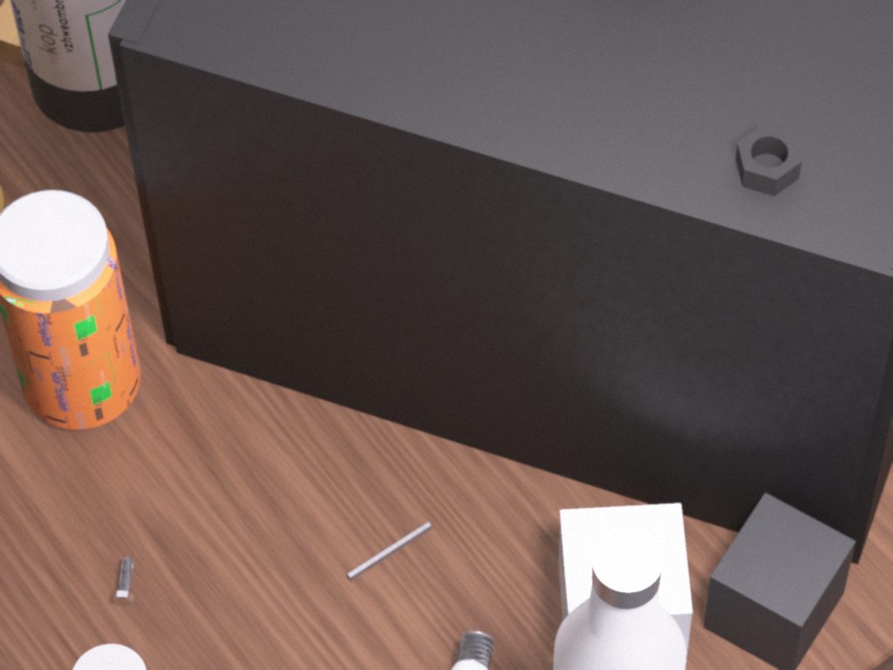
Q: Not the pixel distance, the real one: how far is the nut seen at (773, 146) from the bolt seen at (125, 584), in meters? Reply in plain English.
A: About 0.42 meters, straight-line.
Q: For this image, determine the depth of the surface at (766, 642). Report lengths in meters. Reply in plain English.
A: It's roughly 1.48 meters from the lens.
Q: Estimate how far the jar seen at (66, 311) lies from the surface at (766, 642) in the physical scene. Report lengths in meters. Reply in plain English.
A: Just about 0.38 meters.
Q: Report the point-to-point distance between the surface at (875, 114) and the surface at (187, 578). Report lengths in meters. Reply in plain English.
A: About 0.44 meters, straight-line.
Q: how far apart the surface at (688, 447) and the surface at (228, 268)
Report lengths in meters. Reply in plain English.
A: ~0.25 meters
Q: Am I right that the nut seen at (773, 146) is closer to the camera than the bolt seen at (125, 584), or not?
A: yes
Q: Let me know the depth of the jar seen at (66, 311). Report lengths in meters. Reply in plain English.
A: Close to 1.47 meters.
